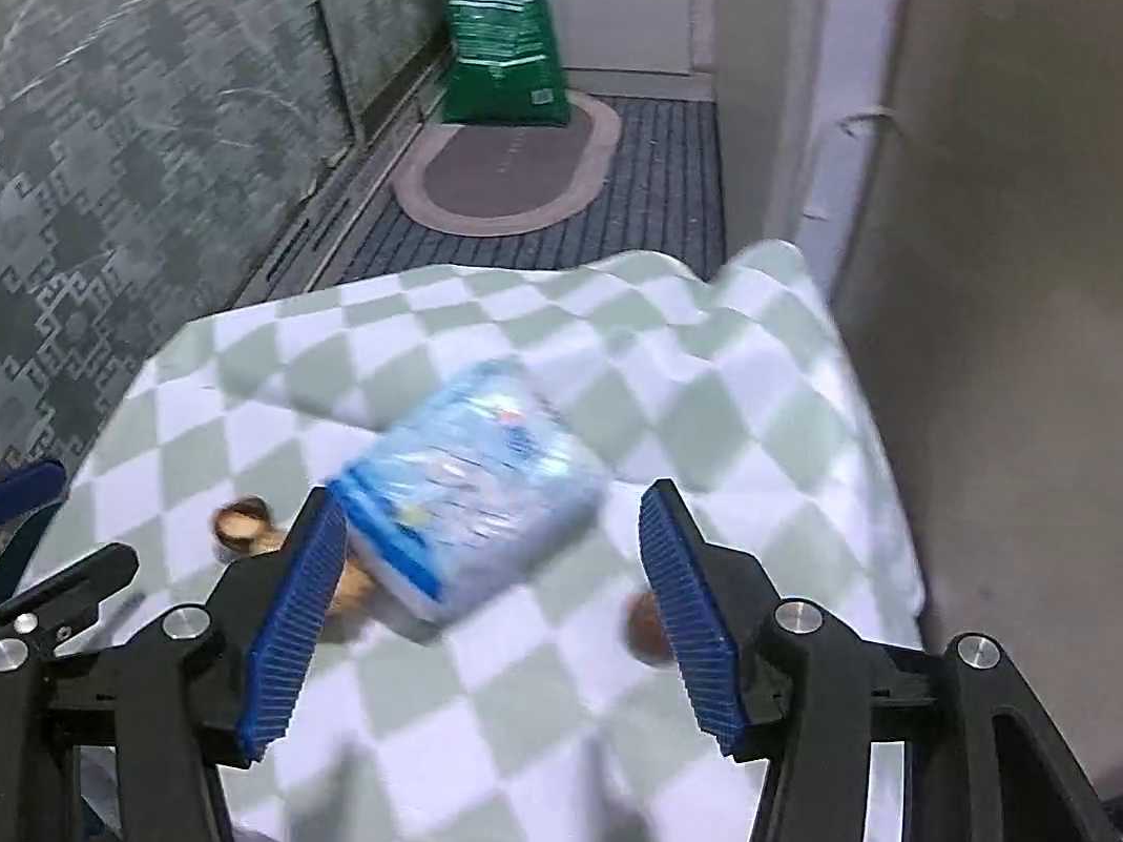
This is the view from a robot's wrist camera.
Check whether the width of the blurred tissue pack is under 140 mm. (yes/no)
Yes

